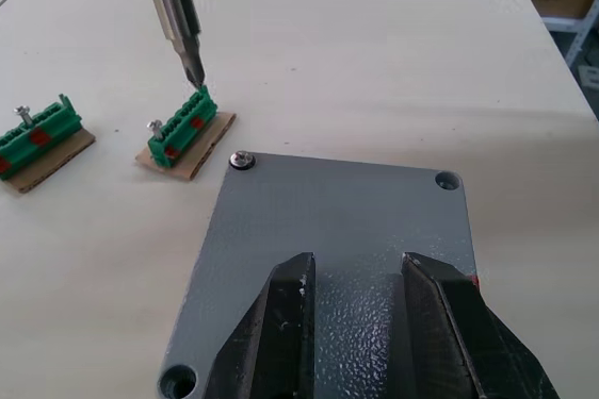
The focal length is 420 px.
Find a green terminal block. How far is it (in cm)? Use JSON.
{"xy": [185, 131], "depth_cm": 19.9}
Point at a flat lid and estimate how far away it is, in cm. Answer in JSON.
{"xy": [340, 208], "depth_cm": 11.9}
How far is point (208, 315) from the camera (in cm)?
9.7
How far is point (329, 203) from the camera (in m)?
0.119
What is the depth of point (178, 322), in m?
0.095
